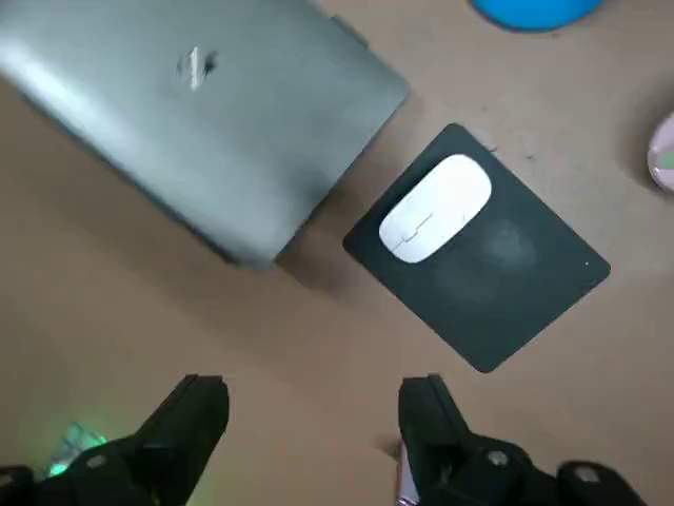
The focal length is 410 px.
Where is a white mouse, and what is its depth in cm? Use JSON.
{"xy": [455, 190], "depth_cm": 36.4}
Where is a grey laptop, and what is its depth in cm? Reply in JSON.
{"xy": [235, 108], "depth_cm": 34.4}
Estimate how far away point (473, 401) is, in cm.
43.8
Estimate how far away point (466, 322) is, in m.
0.417
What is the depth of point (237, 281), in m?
0.451
